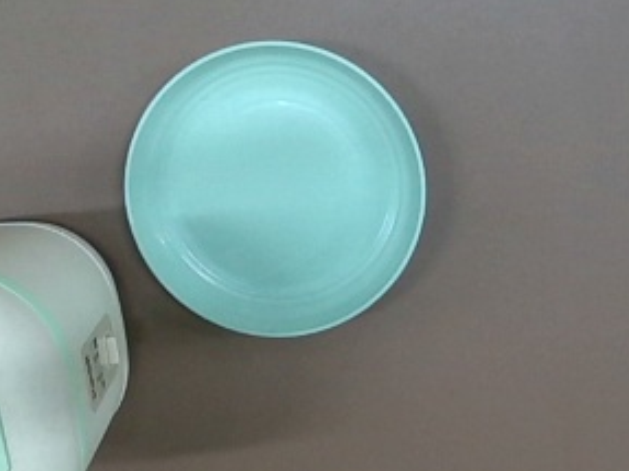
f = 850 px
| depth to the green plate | 0.58 meters |
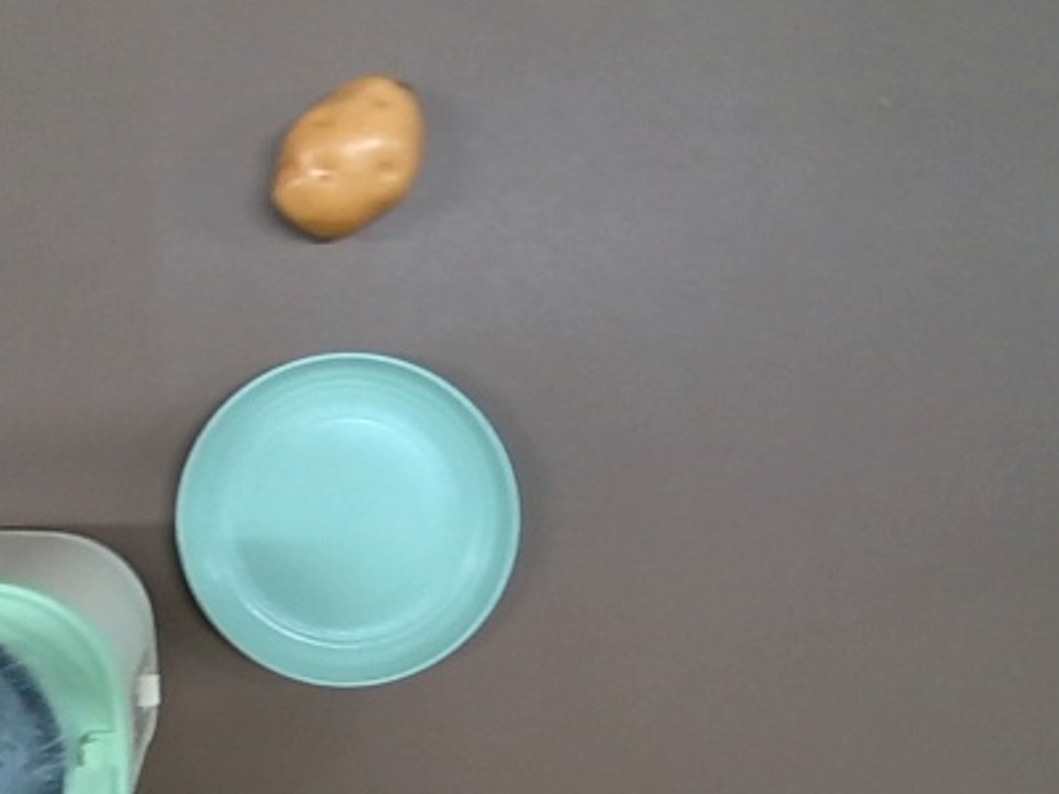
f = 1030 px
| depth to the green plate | 0.62 meters |
